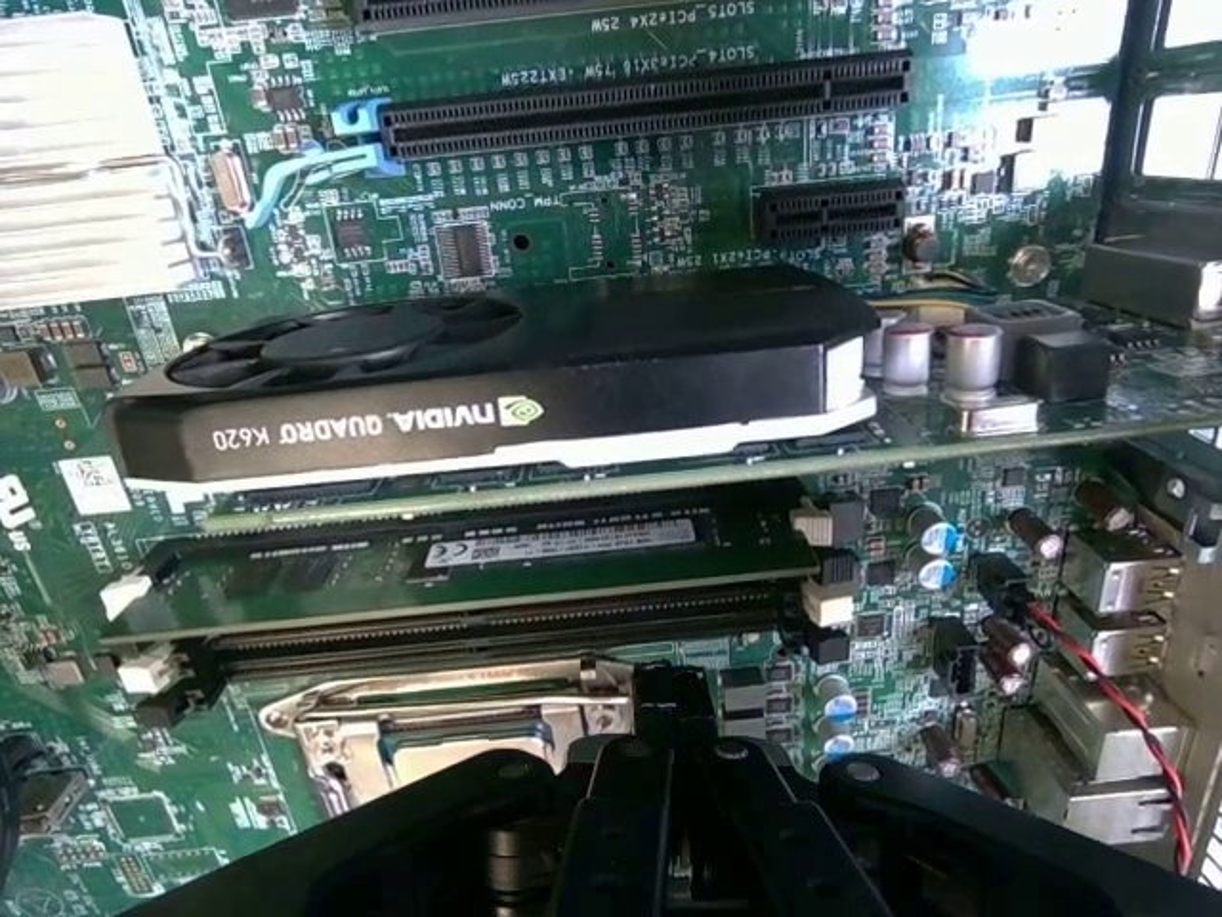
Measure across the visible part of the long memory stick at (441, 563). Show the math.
Real size ≈ 13.0 cm
Opposite edges: (143, 593), (789, 530)
Size in pixels = sqrt((789 - 143)^2 + (593 - 530)^2) = 649 px
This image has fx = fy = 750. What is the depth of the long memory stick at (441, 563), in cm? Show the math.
Depth = focal length * real size / size in pixels = 750 * 13.0 / 649 = 15.0 cm
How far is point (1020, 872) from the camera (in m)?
0.080
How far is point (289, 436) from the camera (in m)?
0.083
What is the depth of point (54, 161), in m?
0.127
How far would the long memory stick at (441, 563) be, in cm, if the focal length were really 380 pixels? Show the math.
Depth = focal length * real size / size in pixels = 380 * 13.0 / 649 = 7.6 cm
